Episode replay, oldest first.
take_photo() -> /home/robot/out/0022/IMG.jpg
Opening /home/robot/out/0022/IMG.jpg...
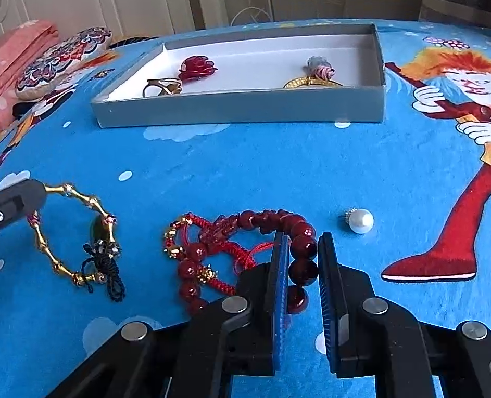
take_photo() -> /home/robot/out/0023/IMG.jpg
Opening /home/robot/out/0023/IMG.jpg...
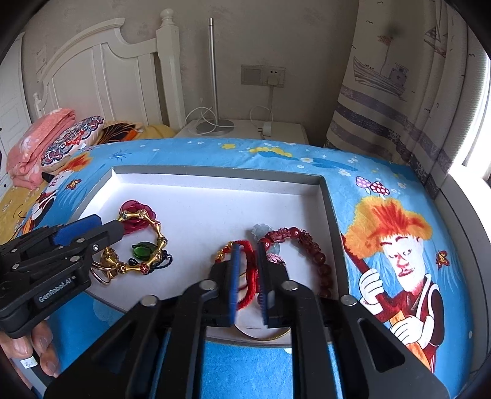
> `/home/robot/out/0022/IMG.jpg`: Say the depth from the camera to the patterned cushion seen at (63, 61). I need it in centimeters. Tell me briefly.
Depth: 77.2 cm.
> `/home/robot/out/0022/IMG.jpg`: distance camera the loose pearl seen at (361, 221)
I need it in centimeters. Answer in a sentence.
It's 16.5 cm away.
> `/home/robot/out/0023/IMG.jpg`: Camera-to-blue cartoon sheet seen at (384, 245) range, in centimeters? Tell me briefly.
Roughly 17.0 cm from the viewpoint.
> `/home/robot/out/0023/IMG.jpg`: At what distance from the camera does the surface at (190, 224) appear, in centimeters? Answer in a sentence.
I'd say 19.3 cm.
